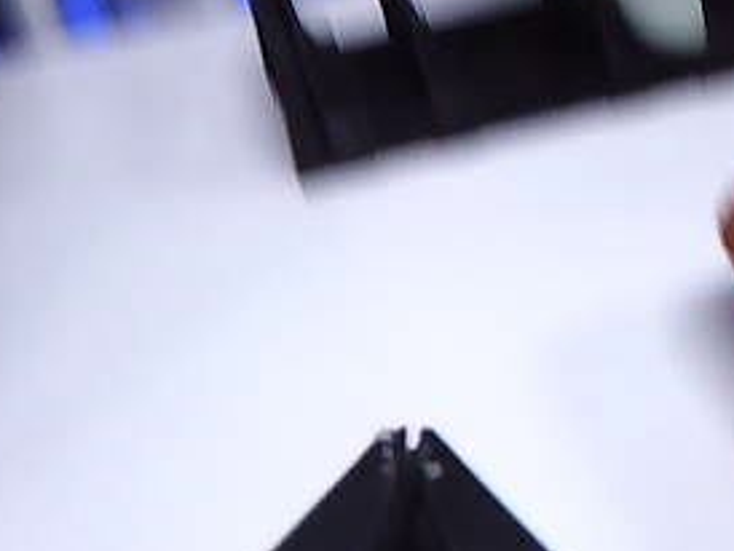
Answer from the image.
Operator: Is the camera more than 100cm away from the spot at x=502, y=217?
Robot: no
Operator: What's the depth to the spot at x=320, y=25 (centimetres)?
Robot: approximately 66.6cm
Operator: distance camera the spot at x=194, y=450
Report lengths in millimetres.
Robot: approximately 457mm
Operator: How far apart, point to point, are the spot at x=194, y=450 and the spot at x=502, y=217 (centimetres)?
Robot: approximately 17.8cm
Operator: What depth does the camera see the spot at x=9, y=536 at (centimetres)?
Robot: approximately 42.7cm
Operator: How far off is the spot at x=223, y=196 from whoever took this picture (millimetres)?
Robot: approximately 556mm
